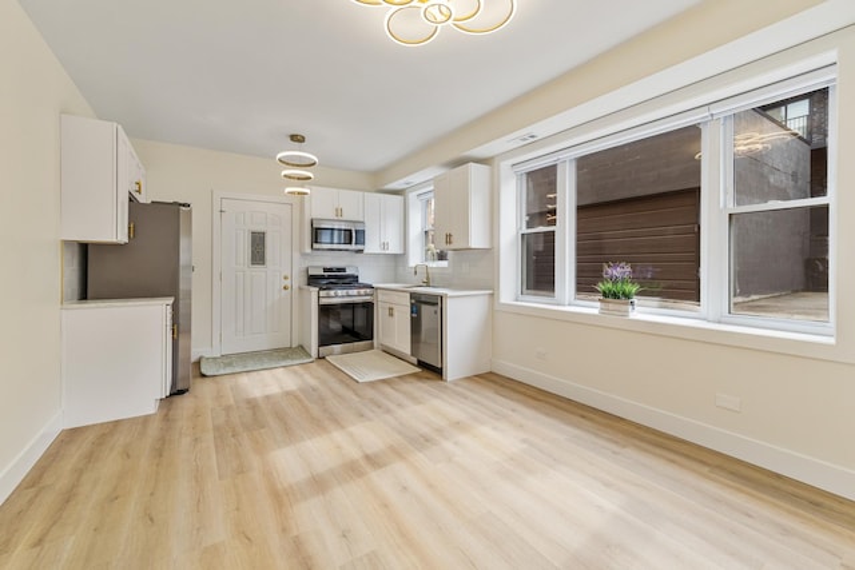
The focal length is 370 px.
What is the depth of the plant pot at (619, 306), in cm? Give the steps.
Opposite edges: (598, 306), (634, 308)
Real span ~ 30.1 cm
Span in the image = sqrt((634 - 598)**2 + (308 - 306)**2) = 36 px
Distance from the camera = focal length * real span / span in the image = 370 * 30.1 / 36 = 309.4 cm
